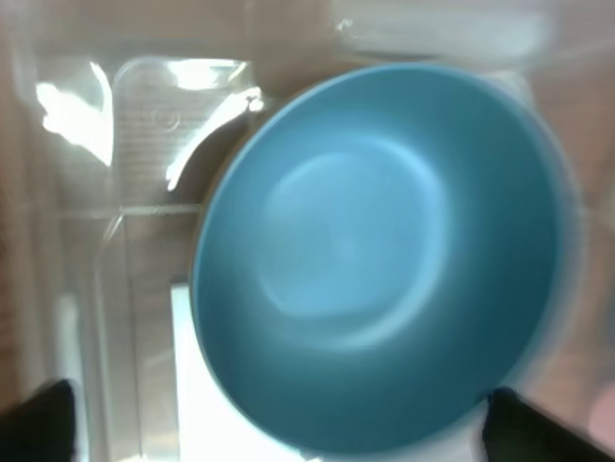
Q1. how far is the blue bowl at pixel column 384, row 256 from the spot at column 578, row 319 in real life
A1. 0.181 metres

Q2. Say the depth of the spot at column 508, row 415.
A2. 0.087 metres

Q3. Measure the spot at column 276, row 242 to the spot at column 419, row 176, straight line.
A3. 0.085 metres

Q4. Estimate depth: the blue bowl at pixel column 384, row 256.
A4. 0.275 metres

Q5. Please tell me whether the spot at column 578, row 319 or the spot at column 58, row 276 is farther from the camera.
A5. The spot at column 578, row 319

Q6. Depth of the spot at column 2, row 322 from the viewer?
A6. 0.234 metres

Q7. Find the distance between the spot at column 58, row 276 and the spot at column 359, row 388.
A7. 0.165 metres

